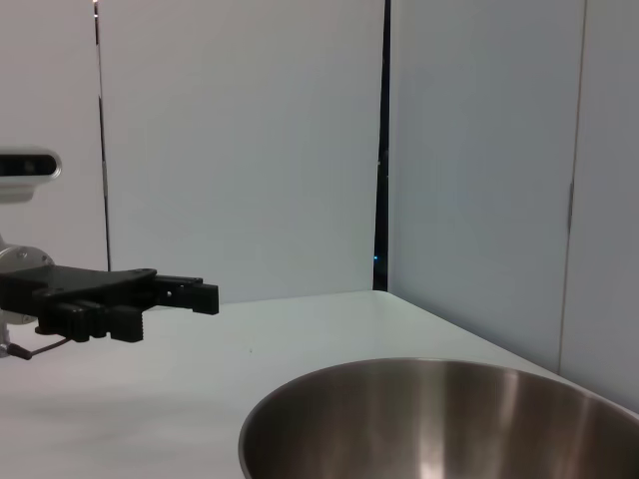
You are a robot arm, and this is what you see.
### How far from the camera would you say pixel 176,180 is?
approximately 83.4 centimetres

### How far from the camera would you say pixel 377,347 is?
approximately 72.9 centimetres

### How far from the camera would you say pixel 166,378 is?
approximately 62.1 centimetres

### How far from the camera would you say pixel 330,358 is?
approximately 68.8 centimetres

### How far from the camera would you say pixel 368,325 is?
approximately 81.5 centimetres

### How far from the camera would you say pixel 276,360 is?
approximately 67.7 centimetres

